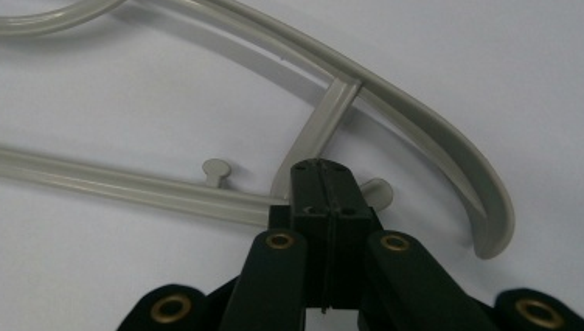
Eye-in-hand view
closer to camera (the spot at (326, 291) vs the spot at (0, 328))	the spot at (326, 291)
farther from lens, the spot at (468, 33) or the spot at (317, 61)	the spot at (468, 33)
distance camera to the spot at (371, 31)	16 cm
the spot at (213, 103) depth	14 cm
camera-to-spot at (56, 230) distance	12 cm
